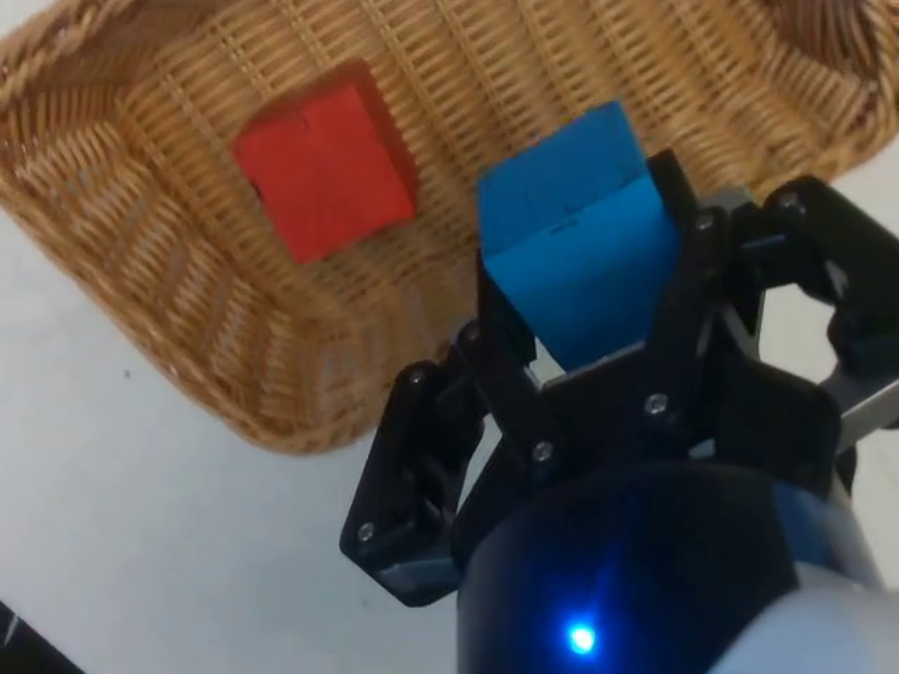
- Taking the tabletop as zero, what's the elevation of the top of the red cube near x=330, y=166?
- 2.7 inches.
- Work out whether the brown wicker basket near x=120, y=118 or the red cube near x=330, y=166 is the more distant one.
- The brown wicker basket.
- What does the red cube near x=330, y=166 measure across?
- 2.3 inches.
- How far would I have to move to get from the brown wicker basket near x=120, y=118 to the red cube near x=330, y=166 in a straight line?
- 4.1 inches.
